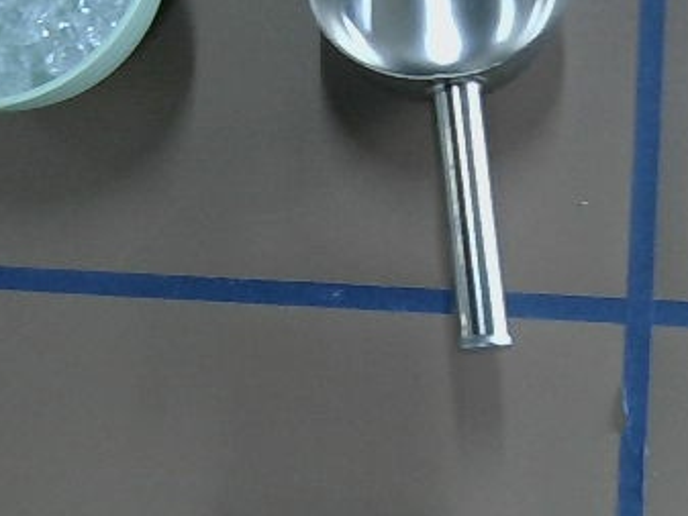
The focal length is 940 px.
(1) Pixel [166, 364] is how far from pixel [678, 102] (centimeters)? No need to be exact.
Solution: About 23 cm, straight-line.
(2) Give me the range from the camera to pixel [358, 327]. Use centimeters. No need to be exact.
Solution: Close to 38 cm.
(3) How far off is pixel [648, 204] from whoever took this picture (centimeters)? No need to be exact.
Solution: Estimated at 36 cm.
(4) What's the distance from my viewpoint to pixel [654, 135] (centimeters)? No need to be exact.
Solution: Close to 37 cm.
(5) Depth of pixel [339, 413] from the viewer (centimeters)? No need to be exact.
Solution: Maybe 38 cm.
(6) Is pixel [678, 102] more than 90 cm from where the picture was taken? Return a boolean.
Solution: False
